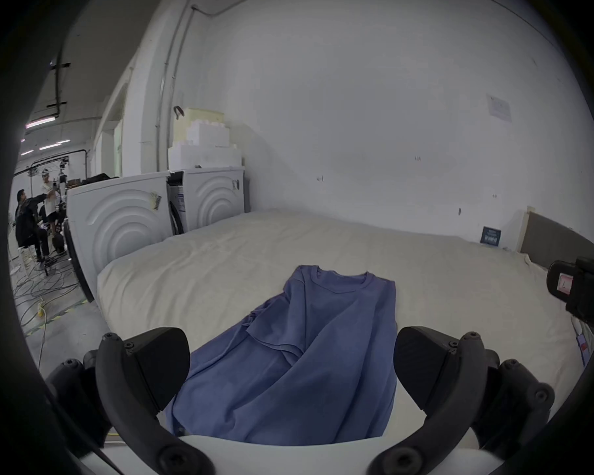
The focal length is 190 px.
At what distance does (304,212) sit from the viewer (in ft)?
4.488

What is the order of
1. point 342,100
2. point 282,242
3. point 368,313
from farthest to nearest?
point 342,100 > point 282,242 > point 368,313

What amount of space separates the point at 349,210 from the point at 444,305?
0.923 metres

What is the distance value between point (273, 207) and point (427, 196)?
3.699 ft

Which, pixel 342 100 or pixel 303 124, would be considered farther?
pixel 303 124

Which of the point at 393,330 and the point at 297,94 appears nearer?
the point at 393,330

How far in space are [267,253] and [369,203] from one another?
80.7 cm

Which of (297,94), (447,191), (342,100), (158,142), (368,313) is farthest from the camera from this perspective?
(158,142)

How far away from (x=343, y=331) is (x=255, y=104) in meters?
1.645

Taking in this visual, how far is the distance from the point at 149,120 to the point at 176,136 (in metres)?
0.532

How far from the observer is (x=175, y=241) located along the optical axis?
732mm

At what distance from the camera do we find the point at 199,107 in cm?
150.2

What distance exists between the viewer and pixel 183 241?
736 millimetres

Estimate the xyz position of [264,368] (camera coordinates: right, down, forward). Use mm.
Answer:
(-52, 216, 253)

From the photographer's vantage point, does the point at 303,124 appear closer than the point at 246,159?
Yes

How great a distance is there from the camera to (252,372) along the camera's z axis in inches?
9.57

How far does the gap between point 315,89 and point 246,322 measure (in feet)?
4.664

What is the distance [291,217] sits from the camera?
1157 mm

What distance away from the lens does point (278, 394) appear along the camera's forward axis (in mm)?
197

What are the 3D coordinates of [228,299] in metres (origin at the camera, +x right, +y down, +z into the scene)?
(-0.166, 0.150, 0.415)

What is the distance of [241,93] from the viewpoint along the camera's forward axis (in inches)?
50.02

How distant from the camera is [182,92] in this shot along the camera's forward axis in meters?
1.308

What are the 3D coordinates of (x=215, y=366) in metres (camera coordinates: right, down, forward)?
(-0.136, 0.218, 0.243)
